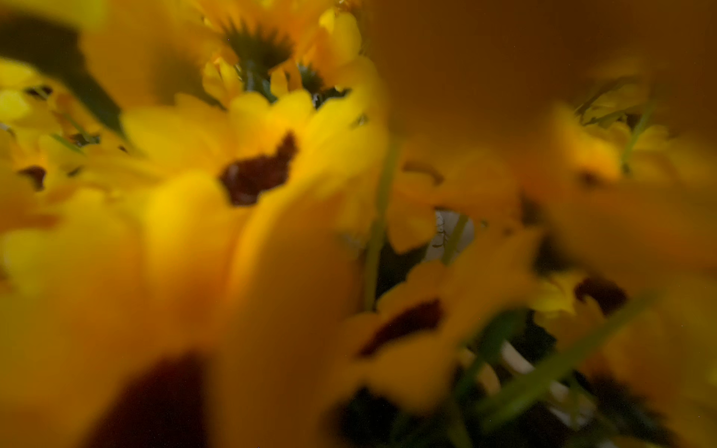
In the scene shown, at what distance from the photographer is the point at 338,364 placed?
4.7 cm
